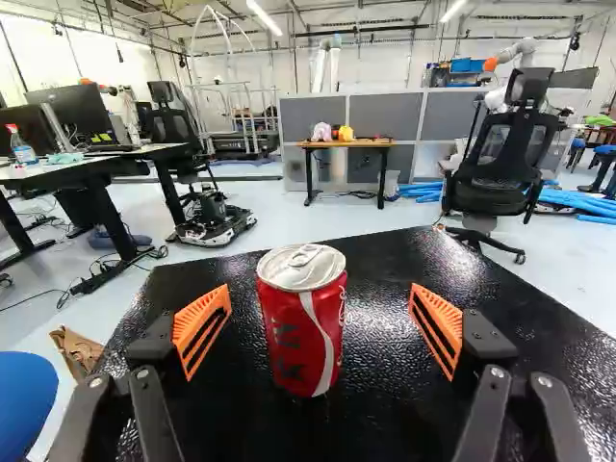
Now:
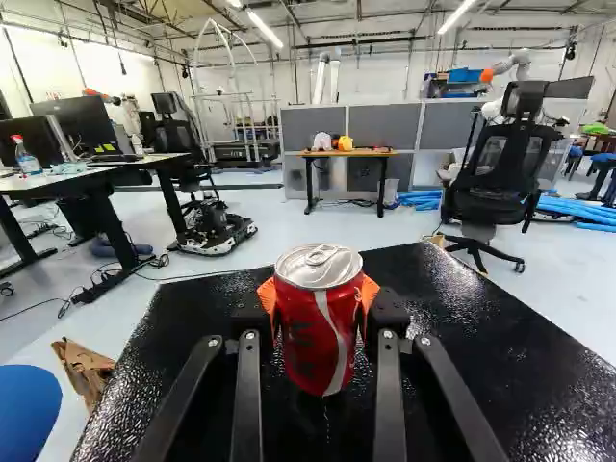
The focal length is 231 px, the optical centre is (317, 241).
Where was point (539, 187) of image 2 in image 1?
[542, 177]
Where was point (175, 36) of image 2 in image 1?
[172, 24]
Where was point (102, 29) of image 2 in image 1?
[97, 17]
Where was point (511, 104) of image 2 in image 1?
[515, 92]
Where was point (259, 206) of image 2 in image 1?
[258, 198]
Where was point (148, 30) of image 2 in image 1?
[144, 18]
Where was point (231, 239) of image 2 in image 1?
[230, 230]
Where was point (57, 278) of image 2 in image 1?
[55, 269]
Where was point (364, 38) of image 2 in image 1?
[365, 25]
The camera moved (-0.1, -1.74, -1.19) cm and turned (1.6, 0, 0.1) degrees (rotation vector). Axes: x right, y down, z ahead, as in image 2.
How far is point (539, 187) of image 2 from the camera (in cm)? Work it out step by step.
In image 1: (542, 177)
Lens distortion: small
With the camera's turn undone = (542, 177) rotated by (-1.6, 0, -0.1) degrees = (540, 184)
Disparity in y = 184 - 187 = -3 px, too small to triangulate
Depth ≈ 149.3 cm
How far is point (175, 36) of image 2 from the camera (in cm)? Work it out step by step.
In image 1: (172, 24)
Lens distortion: too large to triangulate
Depth ≈ 631.9 cm
